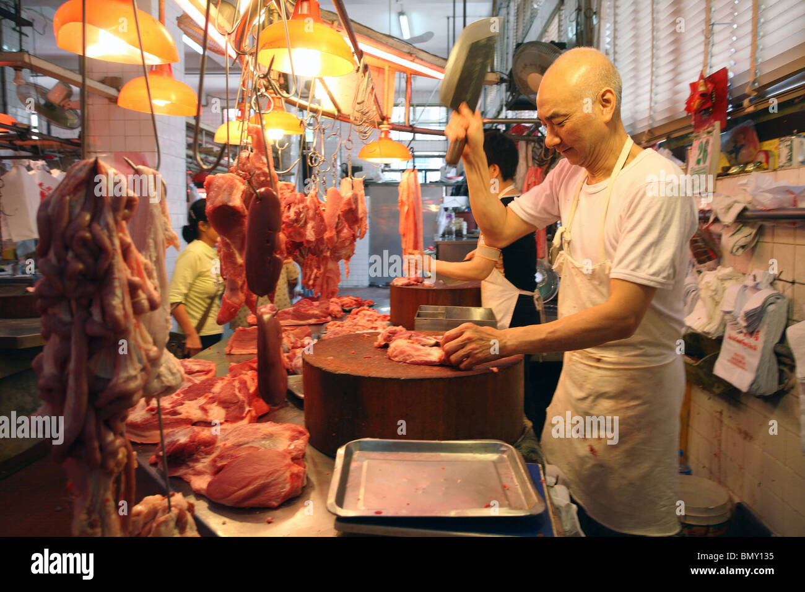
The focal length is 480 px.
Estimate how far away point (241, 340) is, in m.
3.74
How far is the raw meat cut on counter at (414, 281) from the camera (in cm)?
405.1
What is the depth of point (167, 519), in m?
1.36
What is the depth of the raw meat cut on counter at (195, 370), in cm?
308.4
